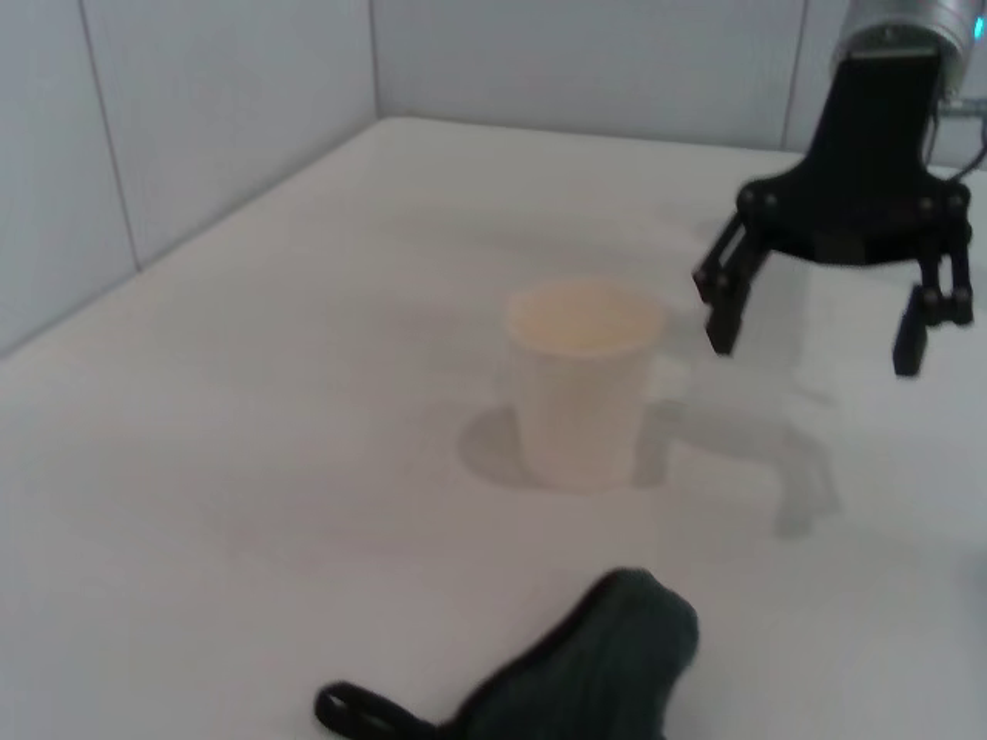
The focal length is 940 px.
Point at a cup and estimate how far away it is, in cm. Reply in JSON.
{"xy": [586, 387], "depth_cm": 39.4}
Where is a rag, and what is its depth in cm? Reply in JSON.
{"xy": [594, 665], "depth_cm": 31.9}
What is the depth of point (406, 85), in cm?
88.9
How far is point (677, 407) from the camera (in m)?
0.489
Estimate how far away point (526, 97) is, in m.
0.863
